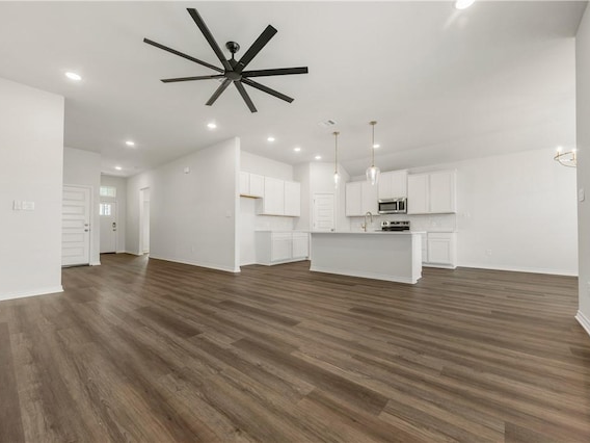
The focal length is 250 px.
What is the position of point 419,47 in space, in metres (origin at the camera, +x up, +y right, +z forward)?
(1.90, 1.36, 2.67)

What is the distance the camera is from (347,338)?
2115 mm

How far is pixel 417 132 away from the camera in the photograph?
16.7 ft

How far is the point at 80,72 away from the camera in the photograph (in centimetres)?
320

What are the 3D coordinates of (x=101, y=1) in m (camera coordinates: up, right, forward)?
(1.93, -1.70, 2.21)

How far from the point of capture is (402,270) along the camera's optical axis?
431cm

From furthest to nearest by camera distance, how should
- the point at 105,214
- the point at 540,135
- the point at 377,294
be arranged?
the point at 105,214 > the point at 540,135 > the point at 377,294

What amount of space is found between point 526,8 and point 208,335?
13.4ft

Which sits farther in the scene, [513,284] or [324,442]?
[513,284]

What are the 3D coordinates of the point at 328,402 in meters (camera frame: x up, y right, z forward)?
(-0.98, 0.18, 1.34)

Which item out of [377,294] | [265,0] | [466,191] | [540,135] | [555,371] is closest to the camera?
[555,371]

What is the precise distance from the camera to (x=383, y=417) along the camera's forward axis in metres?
1.22

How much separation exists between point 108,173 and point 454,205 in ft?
36.2

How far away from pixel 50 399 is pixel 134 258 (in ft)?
24.6

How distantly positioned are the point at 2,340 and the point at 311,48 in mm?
3967

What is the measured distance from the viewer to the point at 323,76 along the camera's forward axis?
3219 mm

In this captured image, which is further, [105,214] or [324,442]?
[105,214]

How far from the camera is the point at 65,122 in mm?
4714

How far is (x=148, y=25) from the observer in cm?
246

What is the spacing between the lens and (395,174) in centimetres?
688

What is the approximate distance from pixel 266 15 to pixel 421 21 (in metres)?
1.47

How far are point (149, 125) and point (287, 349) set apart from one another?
4.92 metres

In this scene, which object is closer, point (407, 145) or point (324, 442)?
point (324, 442)
